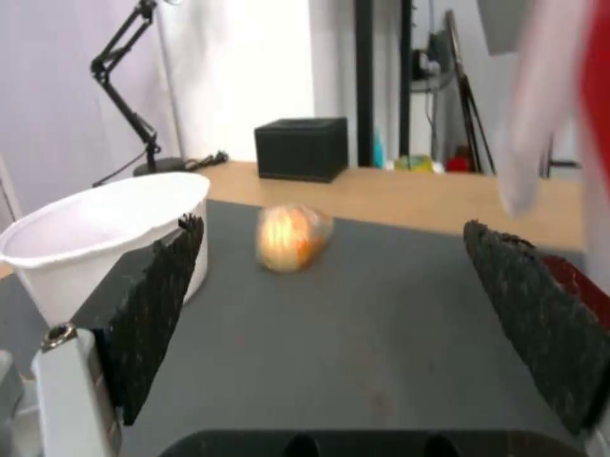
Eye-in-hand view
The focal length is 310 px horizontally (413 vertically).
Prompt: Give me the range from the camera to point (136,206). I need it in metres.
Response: About 0.478 metres.

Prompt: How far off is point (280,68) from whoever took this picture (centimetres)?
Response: About 81.2 centimetres.

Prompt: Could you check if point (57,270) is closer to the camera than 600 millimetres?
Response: Yes.

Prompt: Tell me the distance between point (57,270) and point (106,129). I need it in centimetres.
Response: About 106.0 centimetres.

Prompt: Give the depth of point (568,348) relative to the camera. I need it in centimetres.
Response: About 7.6 centimetres.

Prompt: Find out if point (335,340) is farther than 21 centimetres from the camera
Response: Yes.

